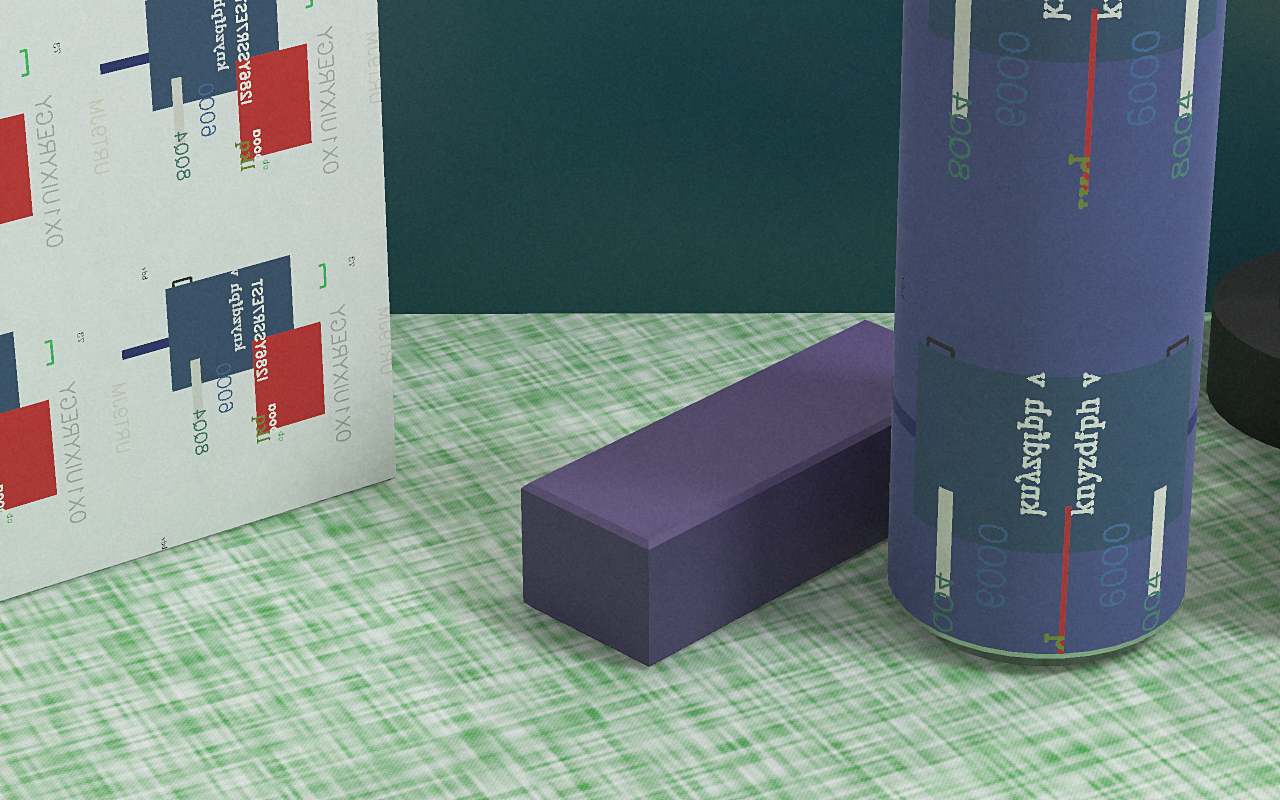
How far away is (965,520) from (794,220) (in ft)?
0.462

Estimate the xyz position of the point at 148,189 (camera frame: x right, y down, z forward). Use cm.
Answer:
(-8.6, -3.7, 67.3)

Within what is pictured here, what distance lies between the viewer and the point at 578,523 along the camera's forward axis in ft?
2.193

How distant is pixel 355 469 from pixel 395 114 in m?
0.086

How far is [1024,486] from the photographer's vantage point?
0.649 metres

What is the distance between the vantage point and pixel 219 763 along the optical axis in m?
0.643

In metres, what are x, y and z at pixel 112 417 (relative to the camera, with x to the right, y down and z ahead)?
(-0.095, 0.003, 0.688)

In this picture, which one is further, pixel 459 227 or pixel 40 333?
pixel 459 227

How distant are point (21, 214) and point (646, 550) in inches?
4.81

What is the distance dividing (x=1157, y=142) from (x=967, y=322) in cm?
4.5

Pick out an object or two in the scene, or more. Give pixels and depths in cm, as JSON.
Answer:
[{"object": "block", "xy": [718, 501], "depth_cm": 67.0}]

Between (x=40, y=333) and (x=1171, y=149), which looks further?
(x=40, y=333)

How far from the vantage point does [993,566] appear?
0.658 m

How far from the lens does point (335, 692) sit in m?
0.663

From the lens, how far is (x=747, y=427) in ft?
2.277

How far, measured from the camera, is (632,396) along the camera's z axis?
76.0cm

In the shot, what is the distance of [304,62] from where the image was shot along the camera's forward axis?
2.234 ft

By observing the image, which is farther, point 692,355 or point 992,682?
point 692,355
